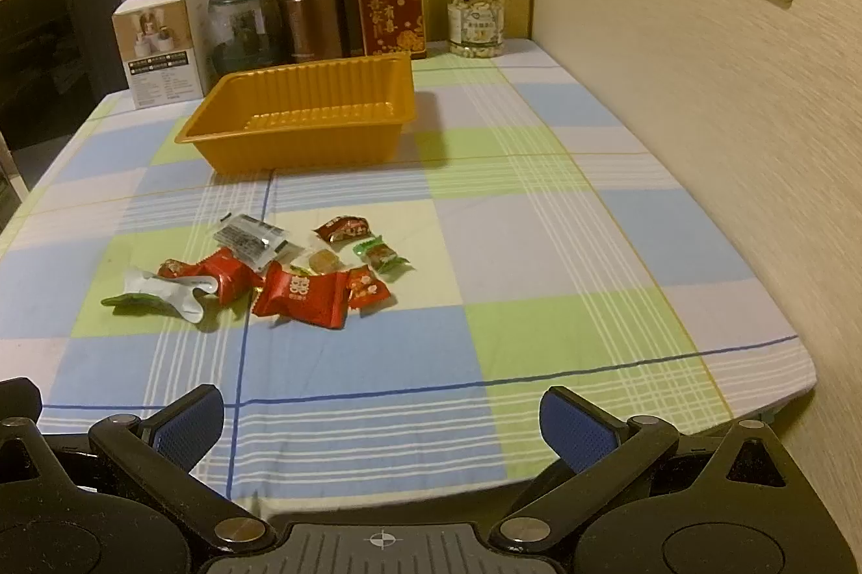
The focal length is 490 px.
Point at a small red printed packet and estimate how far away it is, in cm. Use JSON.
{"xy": [316, 300], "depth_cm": 36.8}
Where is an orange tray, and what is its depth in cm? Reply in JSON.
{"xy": [352, 104], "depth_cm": 65.9}
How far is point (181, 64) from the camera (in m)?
0.695
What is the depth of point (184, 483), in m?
0.067
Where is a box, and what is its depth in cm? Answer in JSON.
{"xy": [164, 27], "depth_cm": 64.5}
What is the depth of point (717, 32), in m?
0.361
